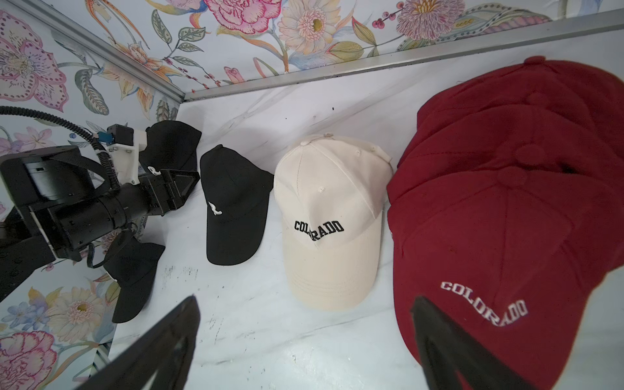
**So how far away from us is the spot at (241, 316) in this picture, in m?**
0.412

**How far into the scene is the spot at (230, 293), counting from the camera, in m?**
0.438

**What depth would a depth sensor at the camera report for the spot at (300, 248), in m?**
0.341

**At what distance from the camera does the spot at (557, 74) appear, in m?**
0.202

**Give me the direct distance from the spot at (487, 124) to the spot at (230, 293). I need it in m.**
0.469

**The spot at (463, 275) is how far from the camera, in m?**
0.196

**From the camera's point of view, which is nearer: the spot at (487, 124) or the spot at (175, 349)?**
spot at (175, 349)

